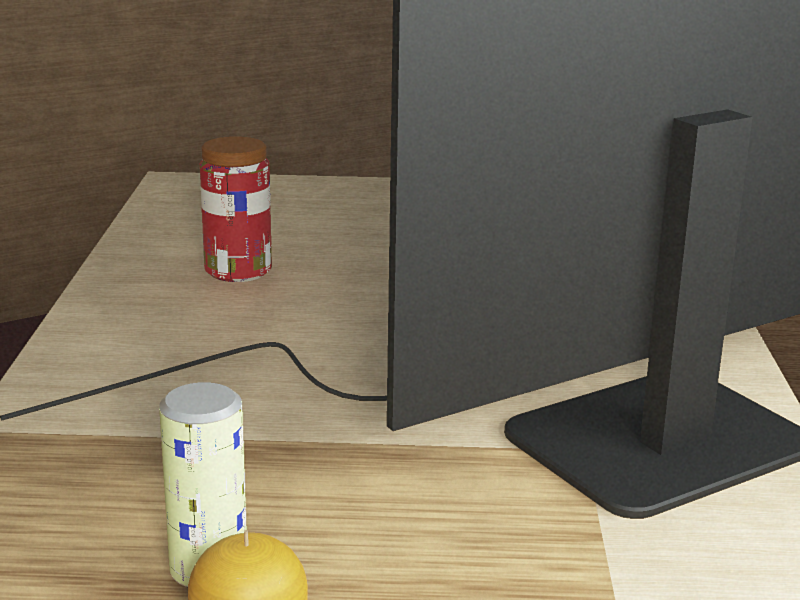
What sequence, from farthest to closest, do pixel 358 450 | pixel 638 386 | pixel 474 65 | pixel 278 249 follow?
pixel 278 249
pixel 638 386
pixel 358 450
pixel 474 65

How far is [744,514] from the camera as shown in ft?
3.12

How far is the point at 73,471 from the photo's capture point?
991 millimetres

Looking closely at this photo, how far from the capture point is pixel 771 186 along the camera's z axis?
3.322 feet

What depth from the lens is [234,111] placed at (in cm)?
366.4

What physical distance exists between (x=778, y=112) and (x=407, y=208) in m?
0.34

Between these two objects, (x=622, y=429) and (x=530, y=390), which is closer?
(x=530, y=390)

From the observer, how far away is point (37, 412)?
3.545ft

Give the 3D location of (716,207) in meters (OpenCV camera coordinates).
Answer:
(0.237, -0.069, 0.946)

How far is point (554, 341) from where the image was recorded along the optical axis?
941 mm

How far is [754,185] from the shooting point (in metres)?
1.00

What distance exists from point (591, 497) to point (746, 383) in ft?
0.88

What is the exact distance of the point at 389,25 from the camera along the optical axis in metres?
3.83

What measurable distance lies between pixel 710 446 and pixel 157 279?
628 millimetres

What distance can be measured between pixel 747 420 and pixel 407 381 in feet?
1.15

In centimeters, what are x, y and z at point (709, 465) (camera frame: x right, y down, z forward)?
(24.4, 13.1, 99.8)

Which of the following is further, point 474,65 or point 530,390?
point 530,390

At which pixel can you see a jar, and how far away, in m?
[236,208], 1.319 m
